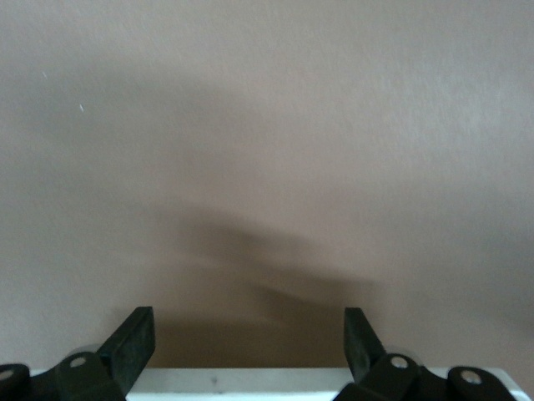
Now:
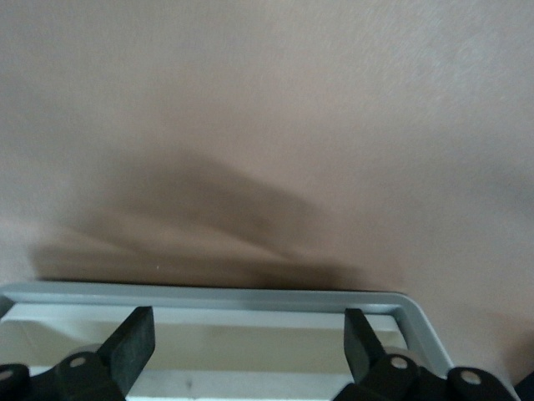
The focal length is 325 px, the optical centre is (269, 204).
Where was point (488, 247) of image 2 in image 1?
[477, 344]
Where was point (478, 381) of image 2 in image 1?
on the gripper
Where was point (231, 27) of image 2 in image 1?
[239, 194]
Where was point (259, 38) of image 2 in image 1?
[261, 199]
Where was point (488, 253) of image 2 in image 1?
[478, 349]
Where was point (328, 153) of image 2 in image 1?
[322, 276]
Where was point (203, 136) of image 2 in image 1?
[221, 270]
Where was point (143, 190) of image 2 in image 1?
[173, 314]
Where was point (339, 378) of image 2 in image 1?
out of view
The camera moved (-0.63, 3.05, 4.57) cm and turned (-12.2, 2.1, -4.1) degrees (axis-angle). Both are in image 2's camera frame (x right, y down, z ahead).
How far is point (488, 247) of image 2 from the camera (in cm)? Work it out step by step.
Same point in image 1: (477, 344)
Lens distortion: small
With the camera's turn undone = (477, 344) rotated by (12.2, -2.1, 4.1) degrees = (440, 278)
Disparity in x = 440 − 488 = -48 px
Pixels from centre = 440 − 269 = 171 px
Depth = (focal length × move right − pixels from centre × move ahead) / disparity = (325 × (-0.63) − 171 × 4.57) / (-48) = (-204.75 − 781.47) / (-48) = -986.22 / (-48) = 20.5 cm
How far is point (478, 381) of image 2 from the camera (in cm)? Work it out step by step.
Same point in image 1: it moves with the camera, so can't triangulate
Estimated depth ≈ 9.3 cm
